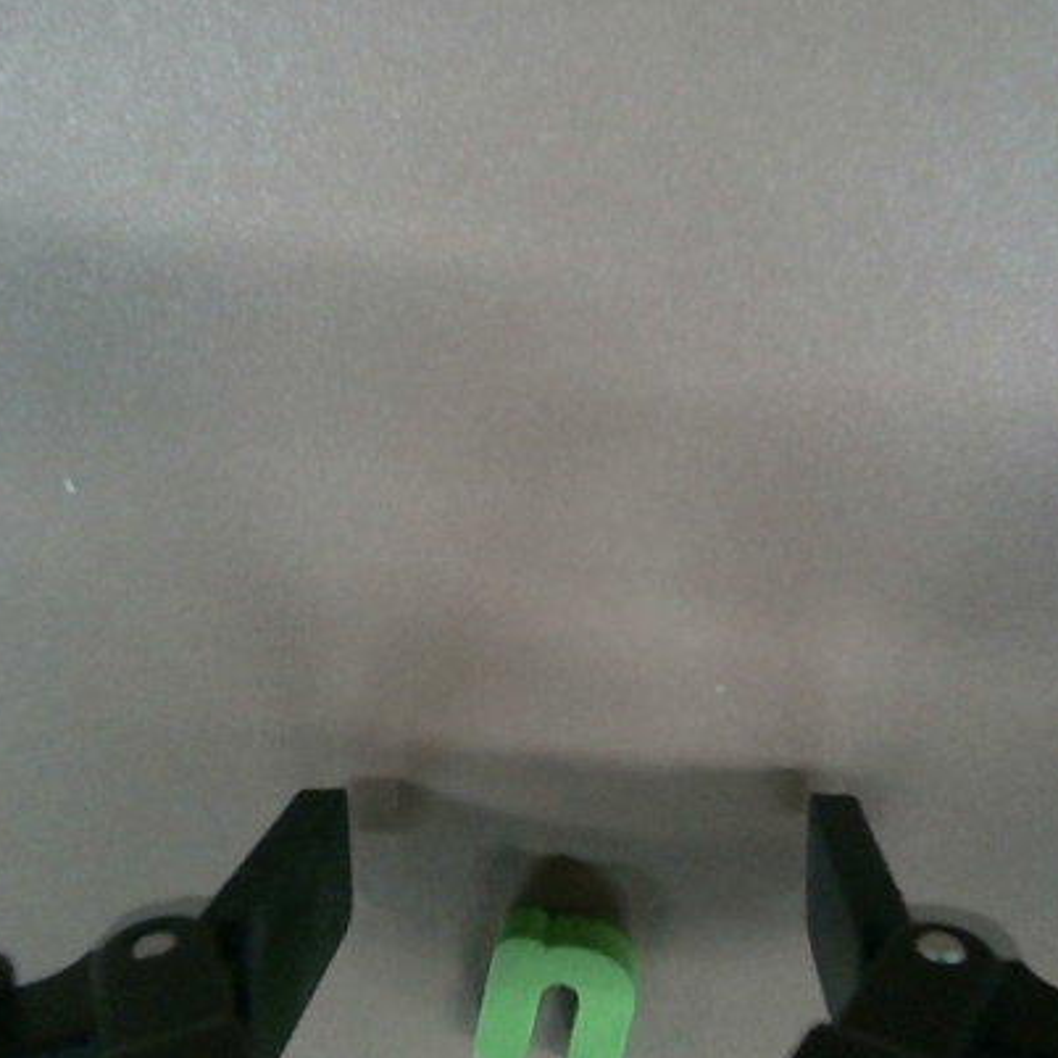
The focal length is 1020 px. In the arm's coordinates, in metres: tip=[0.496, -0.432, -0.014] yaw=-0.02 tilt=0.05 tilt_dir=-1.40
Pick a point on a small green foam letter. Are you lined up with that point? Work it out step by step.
Small green foam letter: pixel (575, 954)
Where the gripper would land: (575, 870)
Error right in the image ≈ 0.000 m
Error up in the image ≈ -0.005 m
Image right, in the arm's axes = (cos(yaw), sin(yaw)) = (cos(-0.02), sin(-0.02)) = (1.000, -0.020)
Image up, in the arm's axes = (-sin(yaw), cos(yaw)) = (0.020, 1.000)
Move = error right × image right + error up × image up = 0.000 × (1.000, -0.020) + (-0.005) × (0.020, 1.000) = (0.000, -0.005) m
New position = tip + move = (0.496, -0.432) + (0.000, -0.005) = (0.496, -0.437) m
Length of the move = √(0.000² + (-0.005)²) = 0.005 m
Lined up (within 0.02 m)? 0.005 < 0.02, so yes
